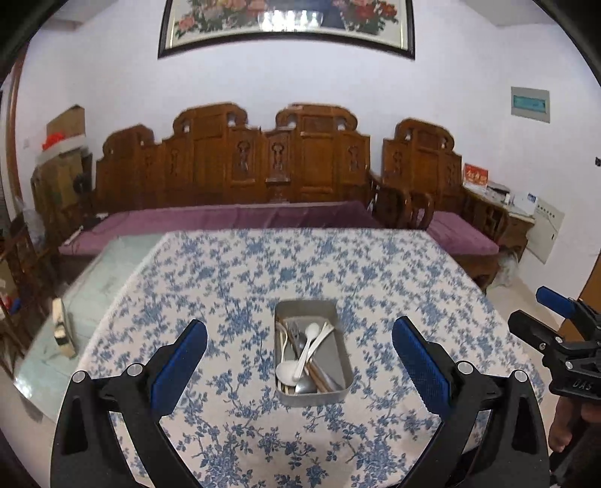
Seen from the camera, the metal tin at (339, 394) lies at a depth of 30.2 cm.
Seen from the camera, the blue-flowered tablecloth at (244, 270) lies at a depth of 63.4 cm.
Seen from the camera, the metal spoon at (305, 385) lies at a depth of 33.6 cm.
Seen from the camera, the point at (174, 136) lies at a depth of 125.0 cm.
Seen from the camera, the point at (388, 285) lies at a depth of 59.3 cm.
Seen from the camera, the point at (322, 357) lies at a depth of 40.5 cm.
